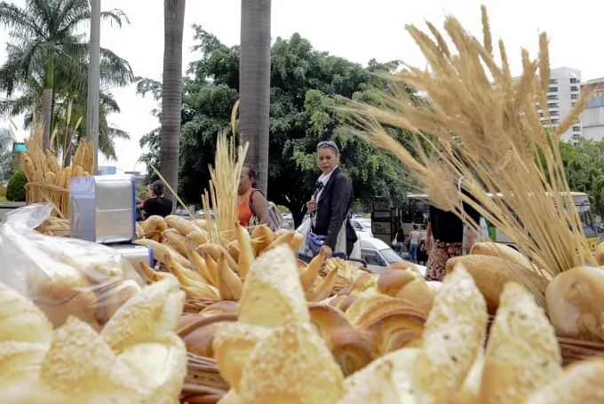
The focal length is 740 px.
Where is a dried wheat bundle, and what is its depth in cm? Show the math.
Location: (485, 142)
Edges: (408, 27), (581, 265)
Size in pixels = √((581 − 408)² + (265 − 27)²) = 294 px
Physical size ≈ 52.2 cm
Depth = focal length × physical size / size in pixels = 740 × 52.2 / 294 = 131.4 cm
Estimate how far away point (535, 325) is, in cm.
92.7
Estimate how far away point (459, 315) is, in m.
0.974
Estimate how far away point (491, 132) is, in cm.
123.2
